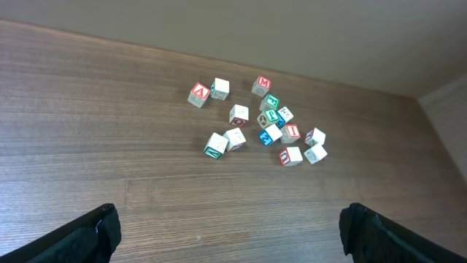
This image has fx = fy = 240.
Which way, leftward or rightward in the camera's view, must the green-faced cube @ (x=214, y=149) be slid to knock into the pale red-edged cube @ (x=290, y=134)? Rightward.
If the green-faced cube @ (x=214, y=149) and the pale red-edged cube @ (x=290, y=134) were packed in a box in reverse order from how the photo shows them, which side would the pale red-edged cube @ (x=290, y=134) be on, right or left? Left.
